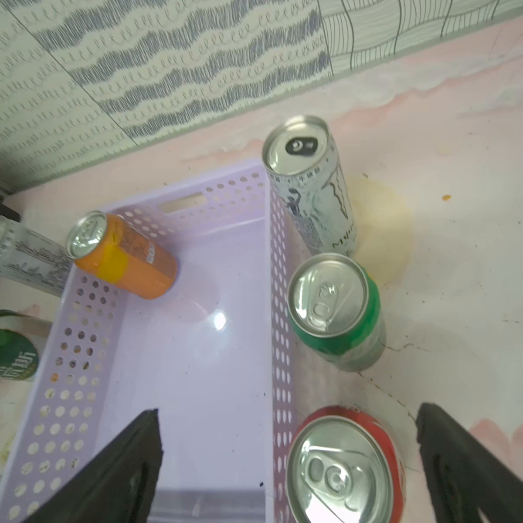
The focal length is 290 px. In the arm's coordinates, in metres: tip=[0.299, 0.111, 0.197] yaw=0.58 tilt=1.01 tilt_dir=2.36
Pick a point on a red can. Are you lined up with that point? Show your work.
Red can: at (344, 482)
Spot straight below the gripper: (332, 426)
Gap right in the image ≈ 0.005 m
Gap up in the image ≈ -0.023 m
Image right, in the arm's axes = (cos(yaw), sin(yaw)) = (cos(0.58), sin(0.58)) = (0.836, 0.548)
Image up, in the arm's axes = (-sin(yaw), cos(yaw)) = (-0.548, 0.836)
Move = gap right × image right + gap up × image up = 0.005 × (0.836, 0.548) + (-0.023) × (-0.548, 0.836) = (0.017, -0.016) m
Goal = tip + move = (0.299, 0.111) + (0.017, -0.016) = (0.316, 0.095) m
Distance to move = √(0.017² + (-0.016)²) = 0.023 m
Lined up (within 0.02 m)? 0.023 ≥ 0.02, so no
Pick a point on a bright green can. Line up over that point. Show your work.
Bright green can: at (1, 338)
Spot straight below the gripper: (332, 426)
Gap right in the image ≈ -0.343 m
Gap up in the image ≈ 0.072 m
Image right, in the arm's axes = (cos(yaw), sin(yaw)) = (cos(0.58), sin(0.58)) = (0.836, 0.548)
Image up, in the arm's axes = (-sin(yaw), cos(yaw)) = (-0.548, 0.836)
Move = gap right × image right + gap up × image up = -0.343 × (0.836, 0.548) + 0.072 × (-0.548, 0.836) = (-0.326, -0.128) m
Goal = tip + move = (0.299, 0.111) + (-0.326, -0.128) = (-0.027, -0.017) m
Distance to move = √((-0.326)² + (-0.128)²) = 0.350 m
Lined up to begin with (within 0.02 m)? 0.350 ≥ 0.02, so no
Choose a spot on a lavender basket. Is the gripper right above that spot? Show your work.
Lavender basket: at (190, 353)
Spot straight below the gripper: (332, 426)
Gap right in the image ≈ -0.181 m
Gap up in the image ≈ 0.070 m
Image right, in the arm's axes = (cos(yaw), sin(yaw)) = (cos(0.58), sin(0.58)) = (0.836, 0.548)
Image up, in the arm's axes = (-sin(yaw), cos(yaw)) = (-0.548, 0.836)
Move = gap right × image right + gap up × image up = -0.181 × (0.836, 0.548) + 0.070 × (-0.548, 0.836) = (-0.190, -0.041) m
Goal = tip + move = (0.299, 0.111) + (-0.190, -0.041) = (0.109, 0.070) m
Distance to move = √((-0.190)² + (-0.041)²) = 0.194 m
Lined up (within 0.02 m)? 0.194 ≥ 0.02, so no
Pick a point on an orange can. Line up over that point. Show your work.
Orange can: at (109, 249)
Spot straight below the gripper: (332, 426)
Gap right in the image ≈ -0.226 m
Gap up in the image ≈ 0.149 m
Image right, in the arm's axes = (cos(yaw), sin(yaw)) = (cos(0.58), sin(0.58)) = (0.836, 0.548)
Image up, in the arm's axes = (-sin(yaw), cos(yaw)) = (-0.548, 0.836)
Move = gap right × image right + gap up × image up = -0.226 × (0.836, 0.548) + 0.149 × (-0.548, 0.836) = (-0.271, 0.001) m
Goal = tip + move = (0.299, 0.111) + (-0.271, 0.001) = (0.028, 0.112) m
Distance to move = √((-0.271)² + 0.001²) = 0.271 m
Lined up to begin with (within 0.02 m)? 0.271 ≥ 0.02, so no
